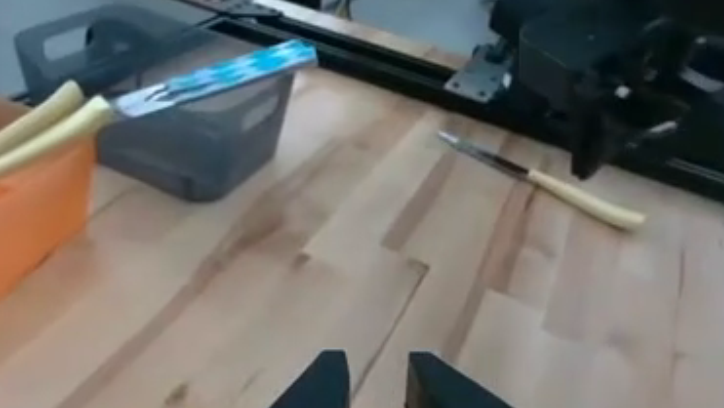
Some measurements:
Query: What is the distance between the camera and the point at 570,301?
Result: 0.470 m or so.
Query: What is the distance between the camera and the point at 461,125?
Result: 0.690 m or so.
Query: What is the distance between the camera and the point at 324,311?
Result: 0.408 m or so.
